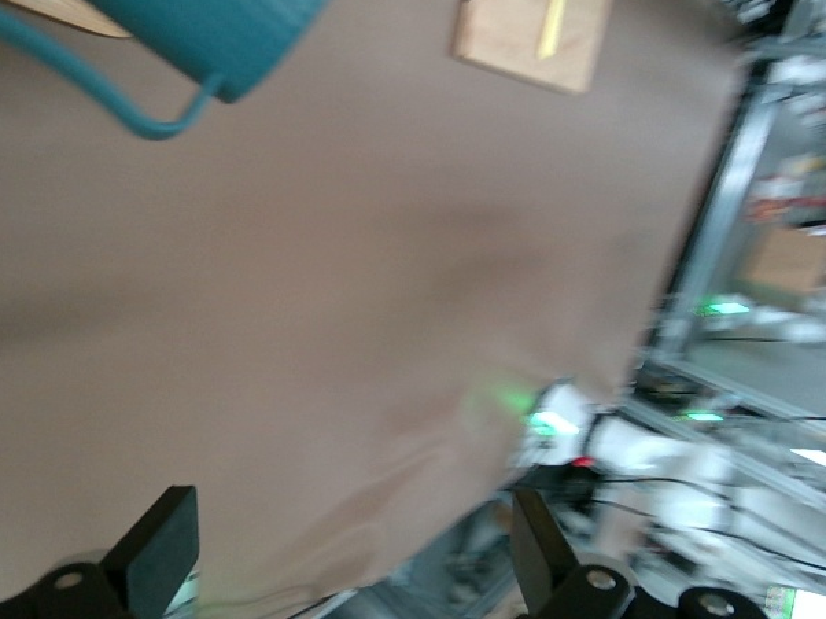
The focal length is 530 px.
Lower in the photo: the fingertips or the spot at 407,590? The spot at 407,590
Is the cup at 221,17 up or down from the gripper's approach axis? Up
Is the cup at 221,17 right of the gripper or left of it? Left
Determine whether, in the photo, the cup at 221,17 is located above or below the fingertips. Above
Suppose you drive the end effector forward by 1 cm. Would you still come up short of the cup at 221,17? Yes
